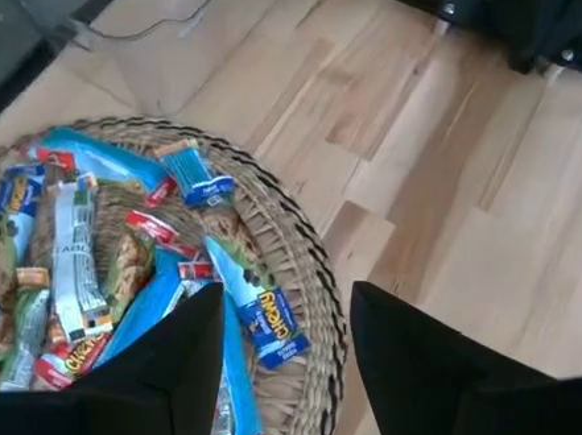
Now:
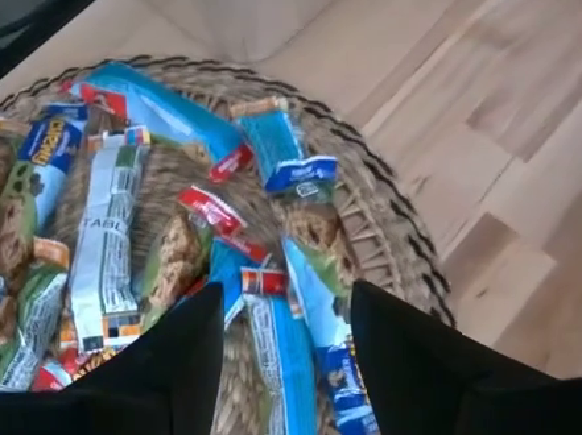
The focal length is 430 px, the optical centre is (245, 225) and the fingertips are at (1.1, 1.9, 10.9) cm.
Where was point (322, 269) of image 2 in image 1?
[233, 253]
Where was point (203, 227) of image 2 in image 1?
[147, 239]
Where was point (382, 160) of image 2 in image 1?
[270, 173]
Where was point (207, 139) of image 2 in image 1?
[141, 176]
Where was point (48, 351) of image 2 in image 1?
[41, 350]
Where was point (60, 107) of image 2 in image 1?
[20, 167]
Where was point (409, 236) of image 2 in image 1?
[296, 224]
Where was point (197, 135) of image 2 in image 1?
[132, 174]
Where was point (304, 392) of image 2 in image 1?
[233, 339]
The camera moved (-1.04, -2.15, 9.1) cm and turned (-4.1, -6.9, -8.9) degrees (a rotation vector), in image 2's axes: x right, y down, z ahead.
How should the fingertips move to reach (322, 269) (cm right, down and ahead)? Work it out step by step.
Same point in image 1: (233, 253)
Lens distortion: small
With the camera's turn undone = (233, 253) rotated by (4.1, 6.9, 8.9) degrees = (283, 224)
Disparity in y = 224 - 269 = -45 px
Pixels from centre = 224 - 225 = -1 px
Depth = (focal length * move down - pixels from centre * move ahead) / disparity = (430 * (-2.15) - (-1) * 9.1) / (-45) = (-924.5 - (-9.1)) / (-45) = -915.4 / (-45) = 20.3 cm
Right of the camera = (x - centre x) * depth / focal length = (322 - 245) * 20.3 / 430 = 3.6 cm
Down from the camera = (y - centre y) * depth / focal length = (269 - 225) * 20.3 / 430 = 2.1 cm
Offset = (right, down, depth) - fingertips = (3.6, 2.1, 20.3) - (1.1, 1.9, 10.9) = (2.5, 0.2, 9.4) cm
Is that point where the fingertips would close? no
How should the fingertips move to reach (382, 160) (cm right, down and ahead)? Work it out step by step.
Same point in image 1: (270, 173)
Lens distortion: small
With the camera's turn undone = (270, 173) rotated by (4.1, 6.9, 8.9) degrees = (333, 149)
Disparity in x = 333 - 382 = -49 px
Pixels from centre = 333 - 245 = 88 px
Depth = (focal length * move right - pixels from centre * move ahead) / disparity = (430 * (-1.04) - 88 * 9.1) / (-49) = (-447.2 - 800.8) / (-49) = -1248 / (-49) = 25.5 cm
Right of the camera = (x - centre x) * depth / focal length = (382 - 245) * 25.5 / 430 = 8.1 cm
Down from the camera = (y - centre y) * depth / focal length = (160 - 225) * 25.5 / 430 = -3.9 cm
Offset = (right, down, depth) - fingertips = (8.1, -3.9, 25.5) - (1.1, 1.9, 10.9) = (7.0, -5.8, 14.6) cm
Is that point where the fingertips would close? no
